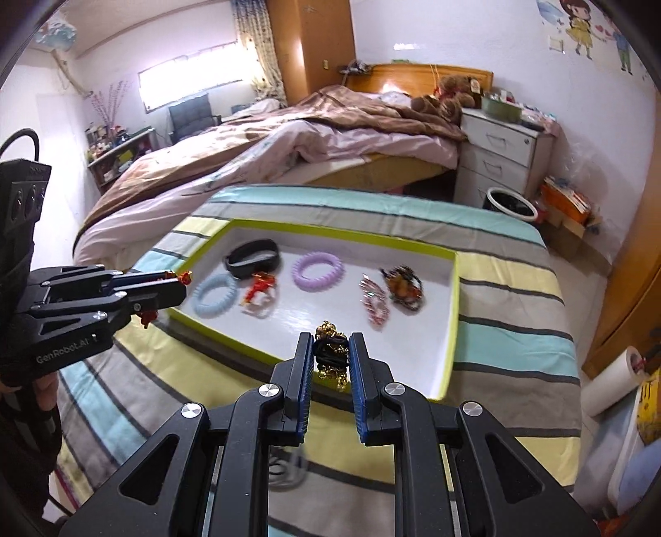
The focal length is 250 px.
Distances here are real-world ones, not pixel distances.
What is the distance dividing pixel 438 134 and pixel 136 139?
8.313ft

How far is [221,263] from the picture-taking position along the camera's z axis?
0.988ft

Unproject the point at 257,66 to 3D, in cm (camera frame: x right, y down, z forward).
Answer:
(-77.8, -231.7, 199.6)

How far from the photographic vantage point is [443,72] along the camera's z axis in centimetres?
113.5

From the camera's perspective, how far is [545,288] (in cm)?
21.4

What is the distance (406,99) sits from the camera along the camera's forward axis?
134.3cm

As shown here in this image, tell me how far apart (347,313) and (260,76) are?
301.3 centimetres

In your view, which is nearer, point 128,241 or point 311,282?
point 311,282

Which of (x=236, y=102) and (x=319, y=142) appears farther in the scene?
(x=236, y=102)

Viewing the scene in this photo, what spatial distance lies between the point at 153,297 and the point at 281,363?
9.9 cm

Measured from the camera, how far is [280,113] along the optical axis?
69.48 inches

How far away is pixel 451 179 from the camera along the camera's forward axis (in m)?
1.222

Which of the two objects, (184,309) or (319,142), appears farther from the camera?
(319,142)

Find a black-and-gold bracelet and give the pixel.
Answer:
(330,355)

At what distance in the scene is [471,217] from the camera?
0.317 metres

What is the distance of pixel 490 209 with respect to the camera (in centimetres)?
86.6

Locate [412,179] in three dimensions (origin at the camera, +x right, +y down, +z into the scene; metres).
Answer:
(0.377, -0.439, 1.046)

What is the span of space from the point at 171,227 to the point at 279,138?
0.423m
